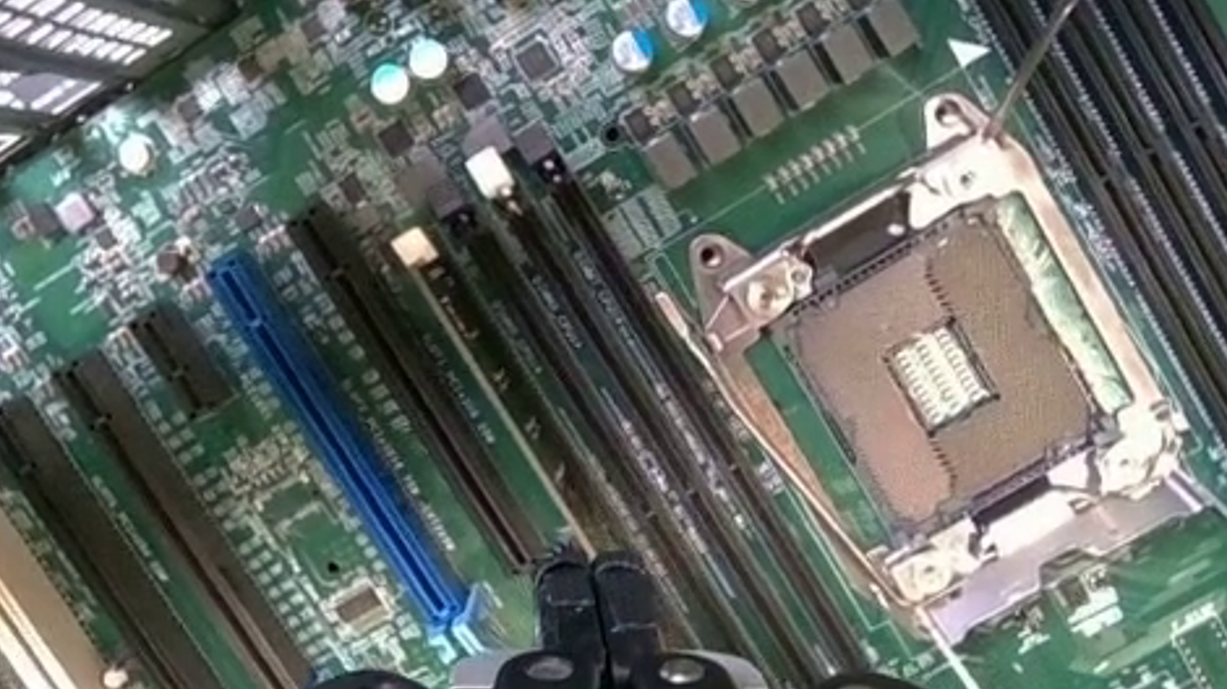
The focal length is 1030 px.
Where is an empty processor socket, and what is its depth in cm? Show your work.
Pixel: (951, 361)
Edge pixels: (879, 266), (1005, 492)
Size in the image = √((1005 − 879)² + (492 − 266)²) = 259 px
True size ≈ 5.6 cm
Depth = focal length × true size / size in the image = 1030 × 5.6 / 259 = 22.3 cm
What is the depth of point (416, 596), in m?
0.219
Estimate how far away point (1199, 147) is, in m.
0.205
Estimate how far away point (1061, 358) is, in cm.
21.5
